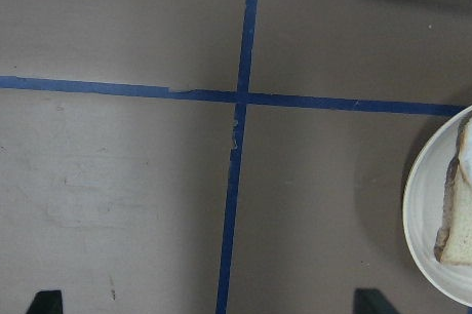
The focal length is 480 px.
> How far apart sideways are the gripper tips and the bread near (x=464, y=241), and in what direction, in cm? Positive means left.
-24.8
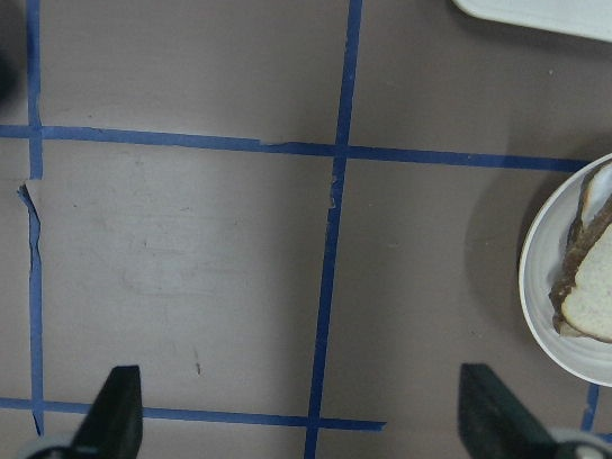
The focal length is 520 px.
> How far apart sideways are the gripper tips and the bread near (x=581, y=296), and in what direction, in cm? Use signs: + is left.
-23.3
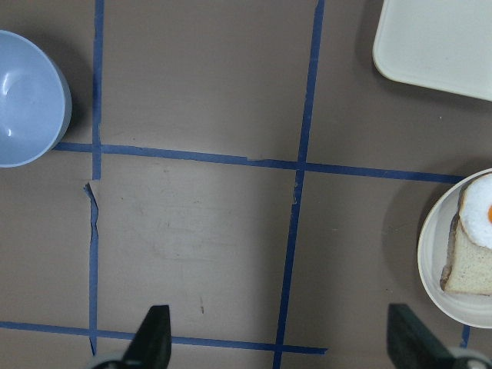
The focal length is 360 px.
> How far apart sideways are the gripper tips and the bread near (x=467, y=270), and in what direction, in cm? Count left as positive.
-24.7
